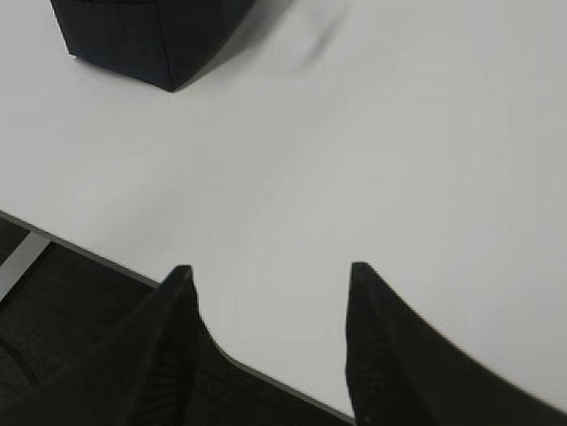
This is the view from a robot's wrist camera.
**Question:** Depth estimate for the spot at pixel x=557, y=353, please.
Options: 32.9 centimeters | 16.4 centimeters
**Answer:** 32.9 centimeters

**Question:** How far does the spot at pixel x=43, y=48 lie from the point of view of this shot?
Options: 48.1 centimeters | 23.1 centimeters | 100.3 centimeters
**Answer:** 48.1 centimeters

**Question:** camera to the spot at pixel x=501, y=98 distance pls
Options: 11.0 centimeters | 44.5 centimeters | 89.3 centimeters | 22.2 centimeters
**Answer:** 44.5 centimeters

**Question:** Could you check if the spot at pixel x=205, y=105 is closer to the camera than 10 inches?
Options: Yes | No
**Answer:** No

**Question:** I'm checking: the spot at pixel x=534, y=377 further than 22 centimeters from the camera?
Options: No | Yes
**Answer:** Yes

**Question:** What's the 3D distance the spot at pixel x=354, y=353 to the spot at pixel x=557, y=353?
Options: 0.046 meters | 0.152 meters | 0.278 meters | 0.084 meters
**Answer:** 0.278 meters

